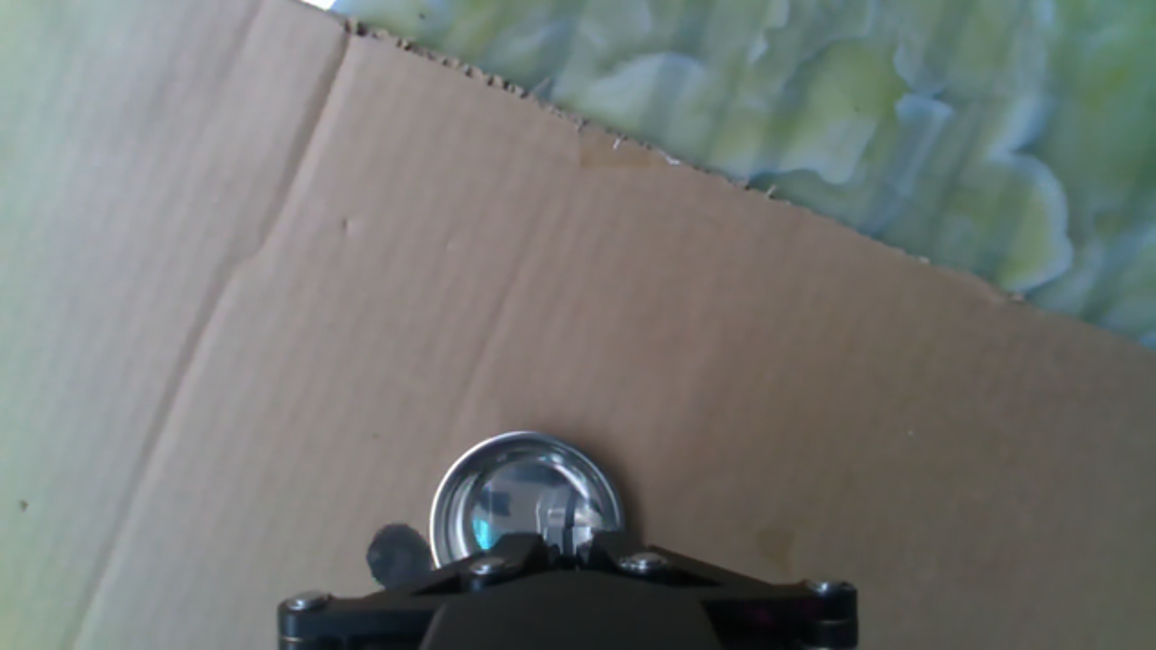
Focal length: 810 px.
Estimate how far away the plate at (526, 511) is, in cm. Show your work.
Real span ≈ 5.7 cm
Edge pixels: (433, 500), (612, 490)
Span in the image = √((612 − 433)² + (500 − 490)²) = 179 px
Depth = focal length × real span ÷ span in the image = 810 × 5.7 ÷ 179 = 25.8 cm
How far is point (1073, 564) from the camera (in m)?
0.267
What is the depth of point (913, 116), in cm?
26.9
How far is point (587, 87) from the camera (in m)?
0.269
